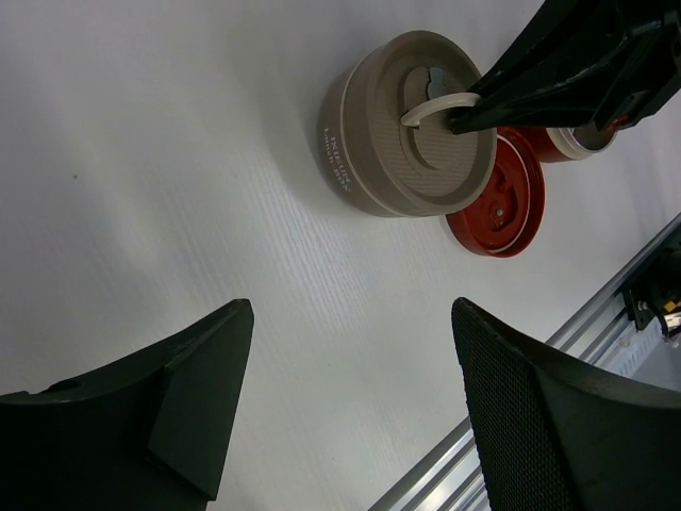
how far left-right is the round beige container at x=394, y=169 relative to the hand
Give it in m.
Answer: Roughly 0.027 m to the right for the round beige container at x=394, y=169.
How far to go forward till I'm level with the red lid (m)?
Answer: I'd say 0.189 m.
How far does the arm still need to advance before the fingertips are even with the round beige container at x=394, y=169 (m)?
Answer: Still 0.120 m.
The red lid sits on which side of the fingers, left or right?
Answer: Should be right.
